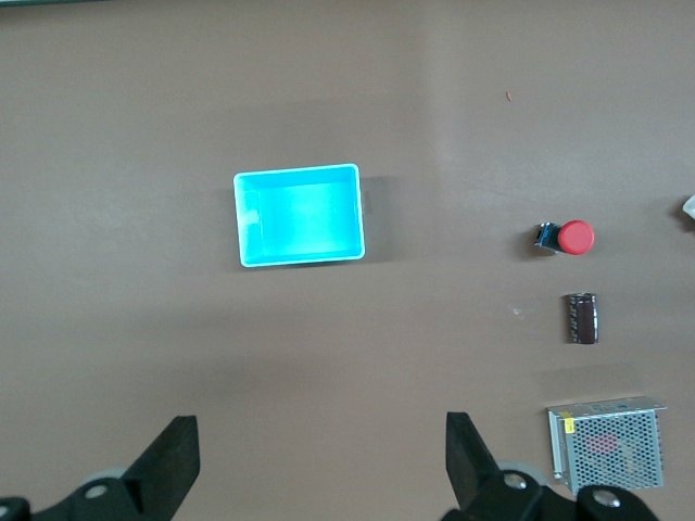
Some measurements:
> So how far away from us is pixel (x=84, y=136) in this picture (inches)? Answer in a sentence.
Pixel (x=84, y=136) is at a depth of 22.0 inches.
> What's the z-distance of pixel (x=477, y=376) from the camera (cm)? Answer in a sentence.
Pixel (x=477, y=376) sits 55.3 centimeters from the camera.
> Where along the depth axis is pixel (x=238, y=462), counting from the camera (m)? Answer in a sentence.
The estimated depth of pixel (x=238, y=462) from the camera is 0.574 meters.
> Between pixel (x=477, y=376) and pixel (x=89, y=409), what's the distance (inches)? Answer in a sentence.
Taking depth into account, pixel (x=477, y=376) and pixel (x=89, y=409) are 21.0 inches apart.
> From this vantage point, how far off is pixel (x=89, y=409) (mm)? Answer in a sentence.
Pixel (x=89, y=409) appears at a camera distance of 580 millimeters.
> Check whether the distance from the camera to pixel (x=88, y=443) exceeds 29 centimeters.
Yes.
